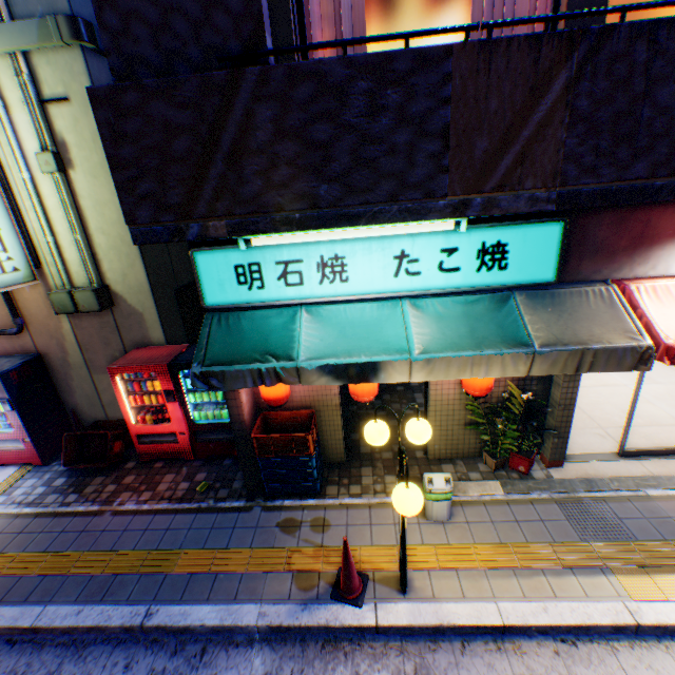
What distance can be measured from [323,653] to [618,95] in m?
5.91

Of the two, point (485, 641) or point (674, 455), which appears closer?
point (485, 641)

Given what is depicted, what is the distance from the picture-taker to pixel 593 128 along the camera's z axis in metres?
2.64

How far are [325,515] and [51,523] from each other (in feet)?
14.6

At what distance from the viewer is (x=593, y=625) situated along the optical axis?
3.62 meters

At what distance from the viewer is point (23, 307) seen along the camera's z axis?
259 inches

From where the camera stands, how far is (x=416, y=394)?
8.12 meters

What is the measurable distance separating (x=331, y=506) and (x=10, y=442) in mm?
6557

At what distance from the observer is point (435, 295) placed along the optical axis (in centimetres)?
427

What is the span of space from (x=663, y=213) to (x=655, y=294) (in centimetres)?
92

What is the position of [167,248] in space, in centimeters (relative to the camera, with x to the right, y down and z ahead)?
(-350, -183, 694)

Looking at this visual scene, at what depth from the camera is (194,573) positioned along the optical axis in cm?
448

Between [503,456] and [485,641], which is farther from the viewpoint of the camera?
[503,456]

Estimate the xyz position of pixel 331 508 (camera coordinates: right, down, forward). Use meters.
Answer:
(-0.09, 2.67, 5.25)

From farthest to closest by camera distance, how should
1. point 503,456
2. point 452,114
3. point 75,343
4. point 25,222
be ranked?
point 75,343 → point 25,222 → point 503,456 → point 452,114

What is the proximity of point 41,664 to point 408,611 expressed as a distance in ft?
13.9

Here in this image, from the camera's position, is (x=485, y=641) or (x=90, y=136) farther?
(x=90, y=136)

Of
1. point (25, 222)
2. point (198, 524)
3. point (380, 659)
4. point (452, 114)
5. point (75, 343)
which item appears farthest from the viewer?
point (75, 343)

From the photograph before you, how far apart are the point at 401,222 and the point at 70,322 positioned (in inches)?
272

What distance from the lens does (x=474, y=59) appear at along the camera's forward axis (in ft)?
8.23

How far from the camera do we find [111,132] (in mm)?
2789

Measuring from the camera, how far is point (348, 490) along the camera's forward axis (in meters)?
5.58

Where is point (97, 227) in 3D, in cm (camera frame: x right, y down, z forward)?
(-423, -194, 595)
